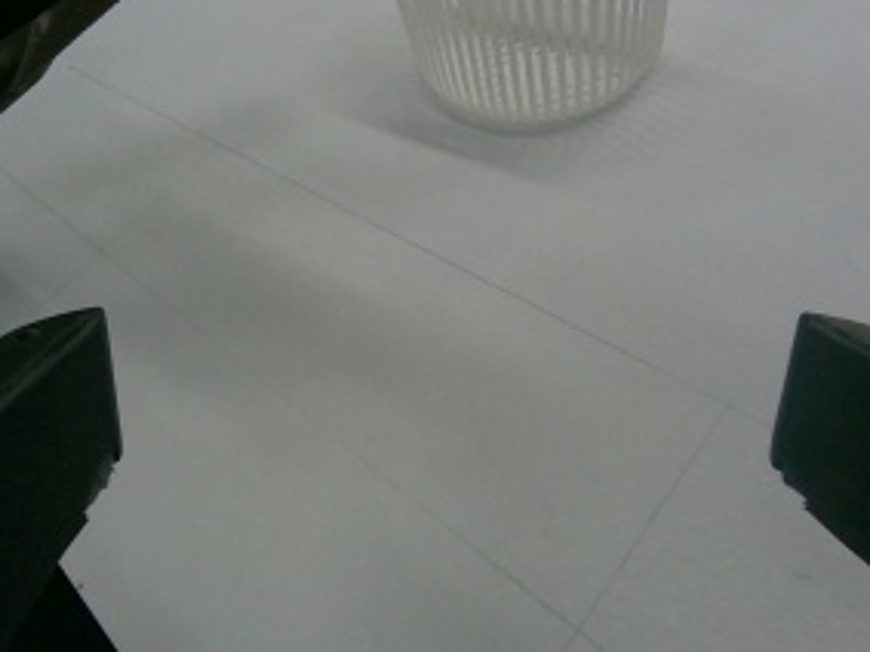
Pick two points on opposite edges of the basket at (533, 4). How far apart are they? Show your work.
Physical size ≈ 11.8 cm
Opposite edges: (407, 30), (662, 30)
Apparent size = 662 - 407 = 255 px
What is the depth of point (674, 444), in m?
0.227
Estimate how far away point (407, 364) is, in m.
0.276
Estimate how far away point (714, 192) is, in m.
0.280
